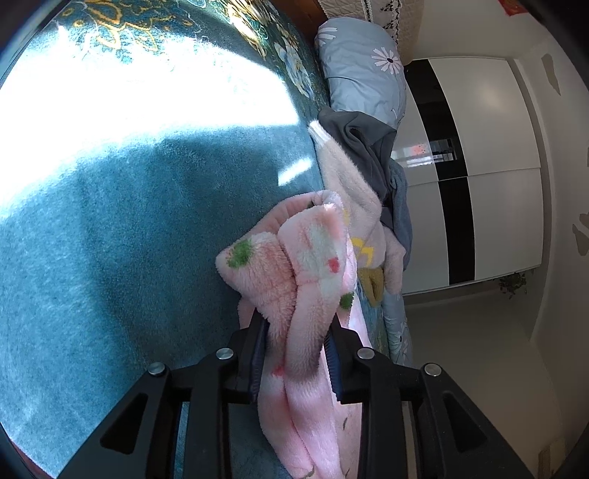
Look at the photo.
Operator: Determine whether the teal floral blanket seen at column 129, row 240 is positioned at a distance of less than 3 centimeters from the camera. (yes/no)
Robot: no
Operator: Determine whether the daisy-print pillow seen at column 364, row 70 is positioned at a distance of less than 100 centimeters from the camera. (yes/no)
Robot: yes
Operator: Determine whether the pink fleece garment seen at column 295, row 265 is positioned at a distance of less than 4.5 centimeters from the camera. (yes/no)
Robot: no
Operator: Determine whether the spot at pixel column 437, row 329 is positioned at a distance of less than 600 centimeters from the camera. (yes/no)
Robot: yes
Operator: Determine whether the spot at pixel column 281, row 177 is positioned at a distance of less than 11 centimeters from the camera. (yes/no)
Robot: no
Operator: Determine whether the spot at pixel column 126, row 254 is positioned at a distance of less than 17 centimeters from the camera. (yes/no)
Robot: yes
